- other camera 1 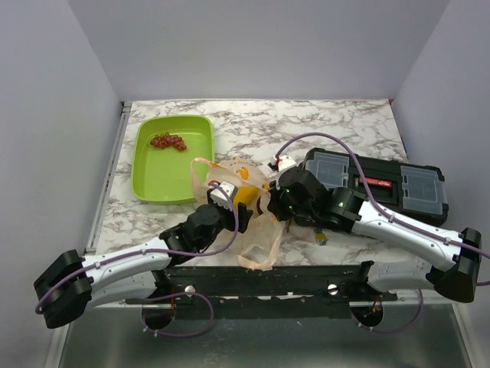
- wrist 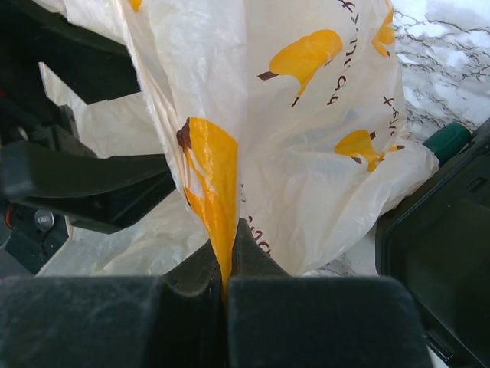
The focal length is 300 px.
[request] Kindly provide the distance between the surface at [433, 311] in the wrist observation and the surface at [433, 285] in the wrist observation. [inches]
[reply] 0.6 inches
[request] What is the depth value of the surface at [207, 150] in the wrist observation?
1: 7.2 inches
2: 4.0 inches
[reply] 2
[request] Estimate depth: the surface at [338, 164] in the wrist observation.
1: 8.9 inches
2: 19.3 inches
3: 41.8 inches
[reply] 1
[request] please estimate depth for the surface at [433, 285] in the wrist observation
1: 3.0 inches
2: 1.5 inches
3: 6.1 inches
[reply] 3
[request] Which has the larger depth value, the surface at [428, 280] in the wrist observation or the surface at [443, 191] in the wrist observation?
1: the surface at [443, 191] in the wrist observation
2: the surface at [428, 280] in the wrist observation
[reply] 1
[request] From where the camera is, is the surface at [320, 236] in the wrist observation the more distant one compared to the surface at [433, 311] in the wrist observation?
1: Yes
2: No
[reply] 1
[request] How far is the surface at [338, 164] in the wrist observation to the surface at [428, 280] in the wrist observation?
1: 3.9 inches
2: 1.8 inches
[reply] 1
